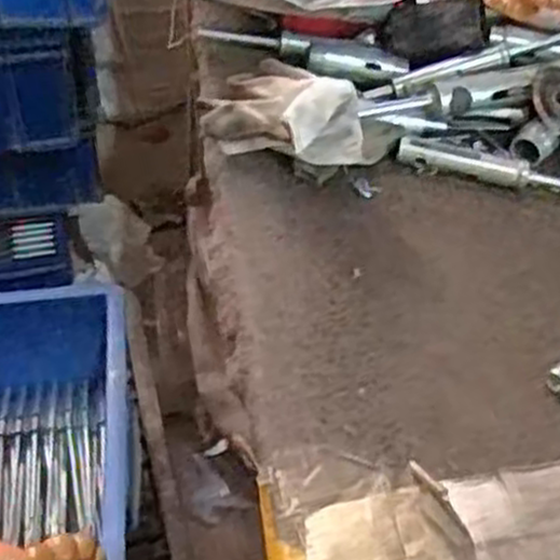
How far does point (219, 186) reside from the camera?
0.48m

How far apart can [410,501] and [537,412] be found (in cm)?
8.9

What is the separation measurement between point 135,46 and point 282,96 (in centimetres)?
94.8

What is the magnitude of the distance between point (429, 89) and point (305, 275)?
153 mm

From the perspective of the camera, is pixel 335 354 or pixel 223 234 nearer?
pixel 335 354

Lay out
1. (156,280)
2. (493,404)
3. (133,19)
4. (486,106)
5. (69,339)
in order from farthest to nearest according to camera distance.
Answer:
(133,19) > (156,280) > (69,339) > (486,106) > (493,404)

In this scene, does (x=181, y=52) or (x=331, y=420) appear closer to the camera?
(x=331, y=420)

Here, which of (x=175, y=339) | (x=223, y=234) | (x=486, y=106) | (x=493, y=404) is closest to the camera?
(x=493, y=404)

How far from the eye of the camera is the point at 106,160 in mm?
1462

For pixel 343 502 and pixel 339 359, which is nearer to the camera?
pixel 343 502

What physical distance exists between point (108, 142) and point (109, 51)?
0.19m

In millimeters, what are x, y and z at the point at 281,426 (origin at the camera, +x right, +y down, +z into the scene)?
(1, 65, 373)

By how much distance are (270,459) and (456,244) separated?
18.3cm

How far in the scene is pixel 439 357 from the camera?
1.372 feet

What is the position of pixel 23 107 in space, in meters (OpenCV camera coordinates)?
(-0.272, -0.183, 0.870)

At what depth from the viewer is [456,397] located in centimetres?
40.1

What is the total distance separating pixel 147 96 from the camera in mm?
1414

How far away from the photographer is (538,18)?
1.759 feet

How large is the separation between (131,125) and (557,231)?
1069 millimetres

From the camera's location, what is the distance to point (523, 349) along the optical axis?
426 millimetres

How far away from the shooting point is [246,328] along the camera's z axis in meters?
0.41

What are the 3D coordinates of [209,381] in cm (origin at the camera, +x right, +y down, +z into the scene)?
(-7.8, 11.3, 94.1)

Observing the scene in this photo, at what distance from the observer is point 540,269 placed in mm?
465
